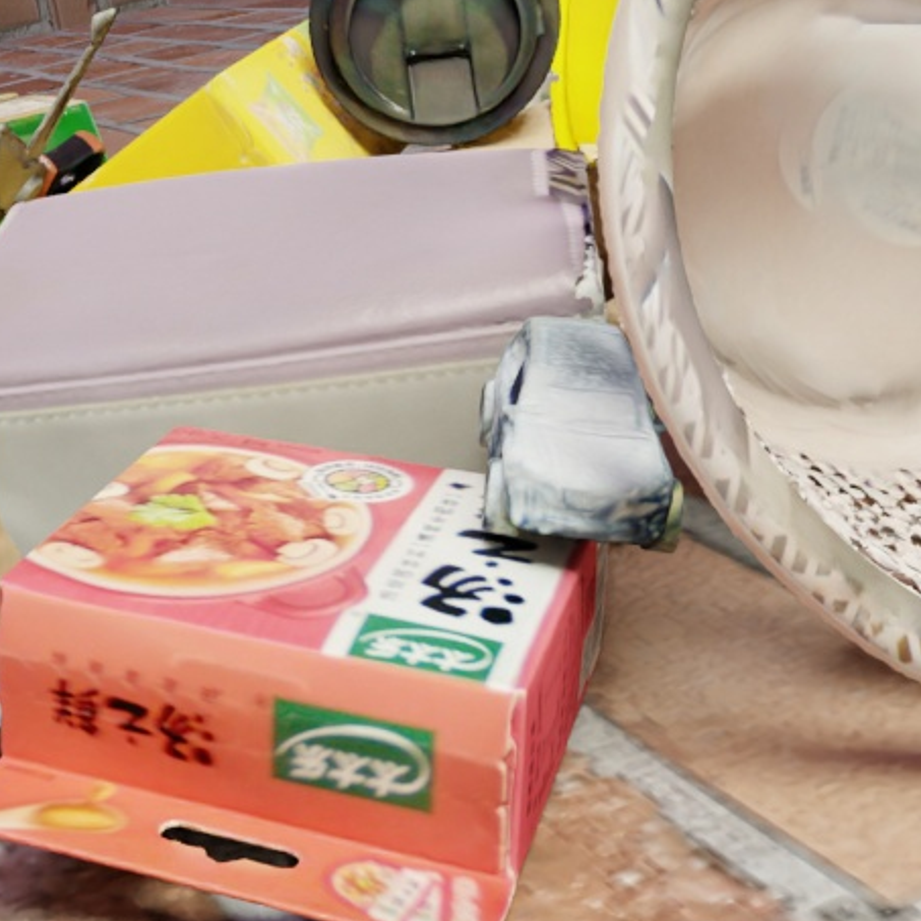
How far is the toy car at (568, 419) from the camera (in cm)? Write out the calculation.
Edges: (580, 317), (580, 540)
Physical size: about 5.1 cm
Apparent size = 540 - 317 = 223 px
Focal length: about 1870 px
Distance = focal length * physical size / apparent size = 1870 * 5.1 / 223 = 42.8 cm
